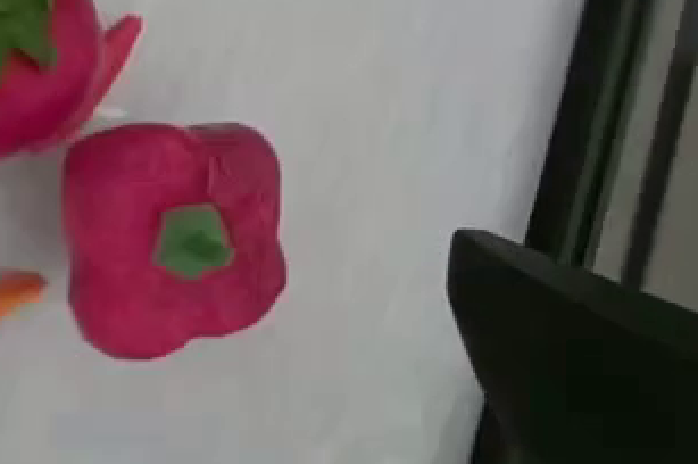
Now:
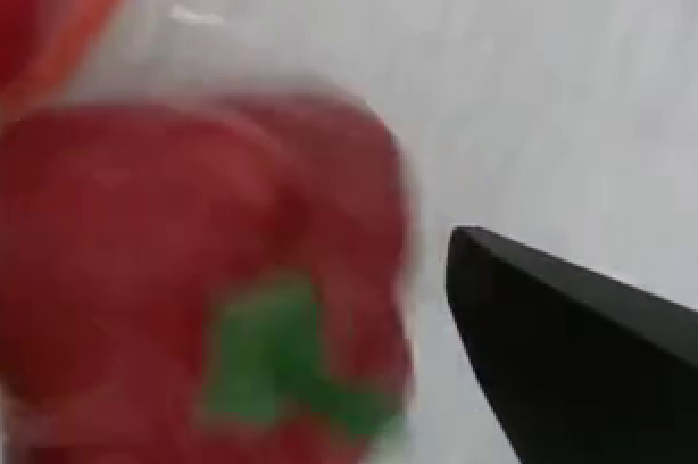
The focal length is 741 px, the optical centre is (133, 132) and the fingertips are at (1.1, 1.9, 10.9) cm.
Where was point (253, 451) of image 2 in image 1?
[181, 289]
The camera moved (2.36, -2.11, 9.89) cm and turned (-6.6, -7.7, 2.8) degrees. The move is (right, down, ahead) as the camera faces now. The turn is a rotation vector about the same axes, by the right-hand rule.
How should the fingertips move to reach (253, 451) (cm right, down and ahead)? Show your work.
Match in image 1: (181, 289)
Lens distortion: small
Corrected for the turn = (181, 289) rotated by (6.6, 7.7, -2.8) degrees = (286, 199)
Parallax in y = 199 - 451 = -252 px
Pixels from centre = 199 - 132 = 67 px
Depth = (focal length * move down - pixels from centre * move ahead) / parallax = (741 * (-2.11) - 67 * 9.89) / (-252) = (-1563.51 - 662.63) / (-252) = -2226.14 / (-252) = 8.8 cm
Right of the camera = (x - centre x) * depth / focal length = (253 - 133) * 8.8 / 741 = 1.4 cm
Down from the camera = (y - centre y) * depth / focal length = (451 - 132) * 8.8 / 741 = 3.8 cm
From the fingertips = (right, down, depth) - fingertips = (1.4, 3.8, 8.8) - (1.1, 1.9, 10.9) = (0.3, 1.9, -2.1) cm
Between the fingers? maybe
